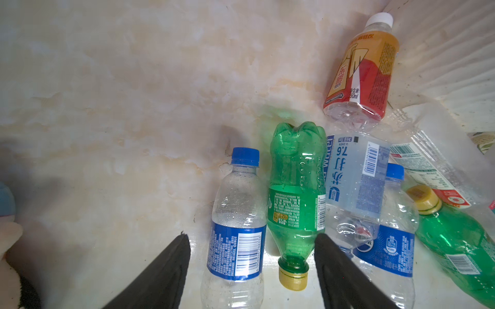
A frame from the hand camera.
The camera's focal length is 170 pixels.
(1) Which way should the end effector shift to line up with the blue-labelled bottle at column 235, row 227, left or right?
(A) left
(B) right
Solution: A
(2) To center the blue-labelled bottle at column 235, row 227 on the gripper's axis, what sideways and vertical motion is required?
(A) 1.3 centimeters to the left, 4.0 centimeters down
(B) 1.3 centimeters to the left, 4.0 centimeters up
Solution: A
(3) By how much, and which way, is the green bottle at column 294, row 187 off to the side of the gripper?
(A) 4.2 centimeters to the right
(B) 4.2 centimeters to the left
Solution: A
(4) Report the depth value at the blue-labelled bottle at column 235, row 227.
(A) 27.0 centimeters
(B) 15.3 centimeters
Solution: B
